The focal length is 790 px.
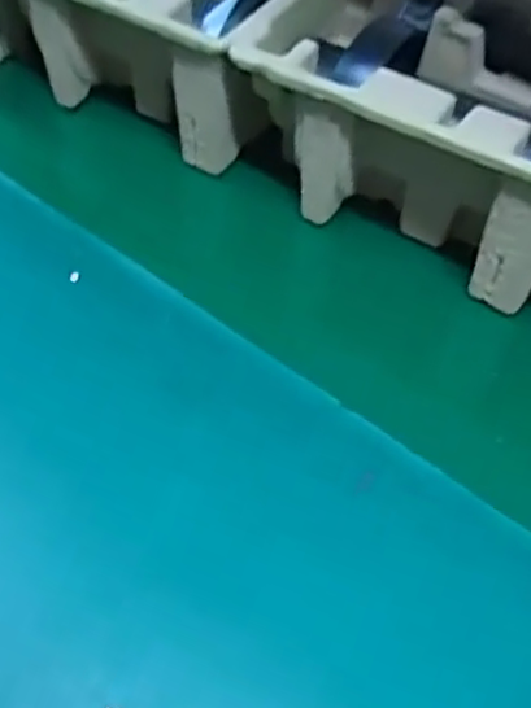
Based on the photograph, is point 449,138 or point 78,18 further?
point 78,18

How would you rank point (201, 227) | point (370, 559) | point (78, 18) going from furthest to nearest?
point (201, 227), point (78, 18), point (370, 559)

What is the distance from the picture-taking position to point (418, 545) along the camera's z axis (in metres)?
0.45

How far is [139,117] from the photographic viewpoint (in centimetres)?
64.8

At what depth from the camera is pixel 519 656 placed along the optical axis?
415 millimetres

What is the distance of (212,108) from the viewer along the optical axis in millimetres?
565

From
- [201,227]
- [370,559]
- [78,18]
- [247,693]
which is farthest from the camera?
[201,227]

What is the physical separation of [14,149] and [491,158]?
42.6 cm

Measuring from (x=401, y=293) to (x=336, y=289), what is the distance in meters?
0.05

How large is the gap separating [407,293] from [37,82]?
355 mm

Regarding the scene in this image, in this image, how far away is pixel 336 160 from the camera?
1.727 feet

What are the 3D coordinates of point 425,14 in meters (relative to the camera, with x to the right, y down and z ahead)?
(0.094, -0.203, 0.548)

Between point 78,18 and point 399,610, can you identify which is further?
point 78,18

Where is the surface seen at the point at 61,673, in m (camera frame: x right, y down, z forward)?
(-0.104, 0.164, 0.377)

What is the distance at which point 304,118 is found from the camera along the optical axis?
516 millimetres

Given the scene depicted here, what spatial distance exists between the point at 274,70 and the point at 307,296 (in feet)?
0.56

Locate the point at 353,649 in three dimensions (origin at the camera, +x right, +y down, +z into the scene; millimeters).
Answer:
(49, 164, 428)

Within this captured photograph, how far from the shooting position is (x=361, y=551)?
448mm

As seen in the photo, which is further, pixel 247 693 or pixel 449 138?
pixel 449 138

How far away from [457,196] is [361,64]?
0.10 metres

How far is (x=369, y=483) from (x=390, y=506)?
0.02 metres

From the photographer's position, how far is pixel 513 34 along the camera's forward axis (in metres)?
0.54

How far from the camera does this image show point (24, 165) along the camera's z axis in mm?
710
